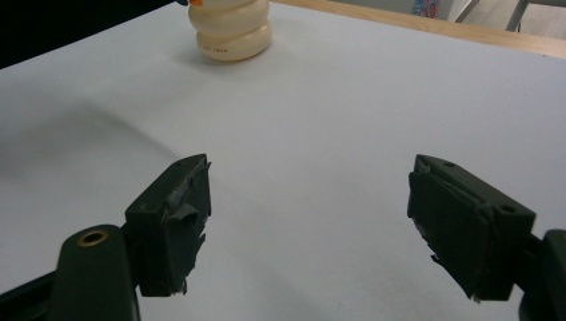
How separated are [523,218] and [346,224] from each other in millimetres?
141

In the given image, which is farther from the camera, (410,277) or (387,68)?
(387,68)

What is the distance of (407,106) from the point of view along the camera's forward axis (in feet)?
0.928

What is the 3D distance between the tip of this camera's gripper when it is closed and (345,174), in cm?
12.5

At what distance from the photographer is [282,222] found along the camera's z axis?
0.678ft

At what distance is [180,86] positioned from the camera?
1.145ft

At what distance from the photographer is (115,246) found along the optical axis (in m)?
0.062

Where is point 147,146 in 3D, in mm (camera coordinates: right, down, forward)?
(-130, -13, 279)

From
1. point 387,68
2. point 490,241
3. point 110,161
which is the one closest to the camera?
point 490,241

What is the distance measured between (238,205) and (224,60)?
228 millimetres

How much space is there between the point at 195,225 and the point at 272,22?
44.1 cm

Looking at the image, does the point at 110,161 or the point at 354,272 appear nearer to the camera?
the point at 354,272

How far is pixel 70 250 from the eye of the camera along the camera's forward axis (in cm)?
6.1

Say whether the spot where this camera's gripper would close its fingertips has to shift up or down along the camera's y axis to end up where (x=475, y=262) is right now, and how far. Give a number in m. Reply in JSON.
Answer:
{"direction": "down", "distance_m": 0.019}

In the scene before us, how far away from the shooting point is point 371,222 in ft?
0.655

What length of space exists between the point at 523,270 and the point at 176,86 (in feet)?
1.170

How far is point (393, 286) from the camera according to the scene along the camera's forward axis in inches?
6.66

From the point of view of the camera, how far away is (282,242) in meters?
0.196

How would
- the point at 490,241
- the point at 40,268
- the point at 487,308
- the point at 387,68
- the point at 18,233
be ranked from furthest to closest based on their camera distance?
the point at 387,68, the point at 18,233, the point at 40,268, the point at 487,308, the point at 490,241

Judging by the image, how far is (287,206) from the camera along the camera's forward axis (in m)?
0.216

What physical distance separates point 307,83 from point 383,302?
0.235 m

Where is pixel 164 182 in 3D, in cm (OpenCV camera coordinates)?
(-3.3, 0.6, 8.0)

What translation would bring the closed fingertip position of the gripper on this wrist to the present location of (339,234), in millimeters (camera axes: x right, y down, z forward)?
(30, 44, 83)

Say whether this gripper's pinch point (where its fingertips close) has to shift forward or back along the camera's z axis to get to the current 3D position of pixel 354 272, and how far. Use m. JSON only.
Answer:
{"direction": "forward", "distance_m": 0.065}

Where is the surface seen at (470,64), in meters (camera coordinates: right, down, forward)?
(0.211, -0.107, 0.323)

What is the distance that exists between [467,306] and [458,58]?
284 millimetres

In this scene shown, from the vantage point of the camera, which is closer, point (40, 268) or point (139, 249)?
point (139, 249)
